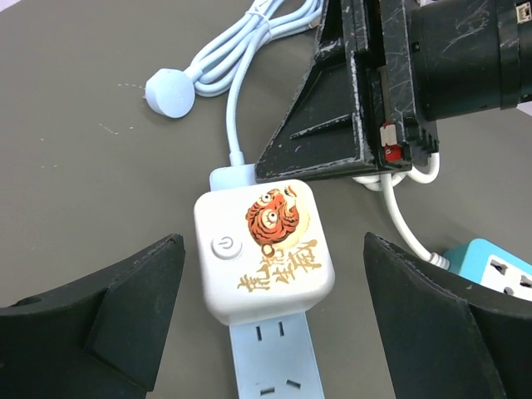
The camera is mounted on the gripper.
Prompt: With image x growing to the right, if the target is the pale blue power strip at (276, 369) and the gripper is at the round pale blue wall plug at (170, 93), is the error (target x minus gripper x) positive or negative?
a. positive b. negative
Response: a.

Prompt: Would the round pale blue wall plug at (170, 93) need a longer hook than the white square plug at (264, 252) to pull it in to the camera?
a. yes b. no
Response: a.

Prompt: Would the claim 'the round pale blue wall plug at (170, 93) sits to the left of the white square plug at (264, 252) from the camera's view' be accurate?
a. yes b. no
Response: a.

Prompt: Moving the center of a region of interest from the white square plug at (264, 252) over to the teal power strip at (499, 278), is the horizontal move to the left or right?
a. right b. left
Response: a.

